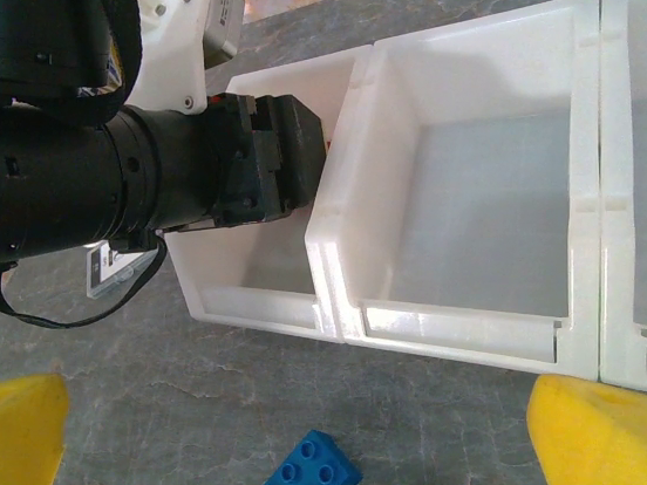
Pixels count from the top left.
For the arm to point straight at the studded blue brick at [318, 477], its up/down shift in the gripper's own frame is 15 cm down.
Seen from the wrist camera, the studded blue brick at [318, 477] is offset from the fingertips by 1 cm to the right.
